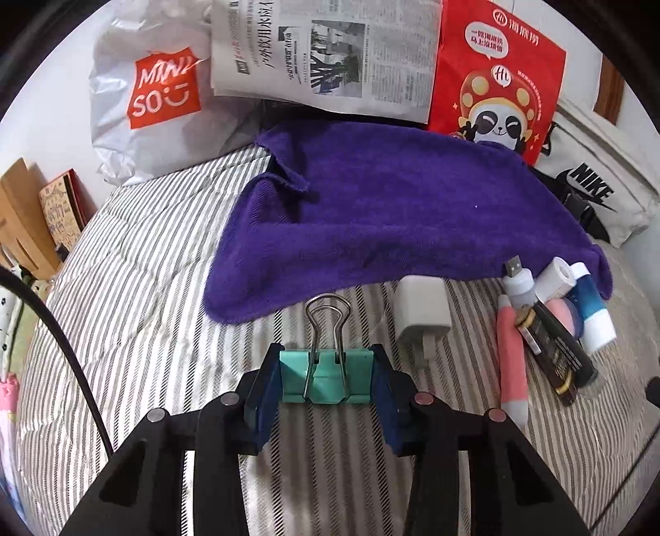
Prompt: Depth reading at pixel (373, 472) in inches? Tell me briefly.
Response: Roughly 3.5in.

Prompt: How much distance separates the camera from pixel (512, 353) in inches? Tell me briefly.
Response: Roughly 4.5in.

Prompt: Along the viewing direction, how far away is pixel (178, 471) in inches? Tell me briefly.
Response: I'd say 2.1in.

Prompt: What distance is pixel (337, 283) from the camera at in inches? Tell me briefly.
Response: 5.8in, roughly.

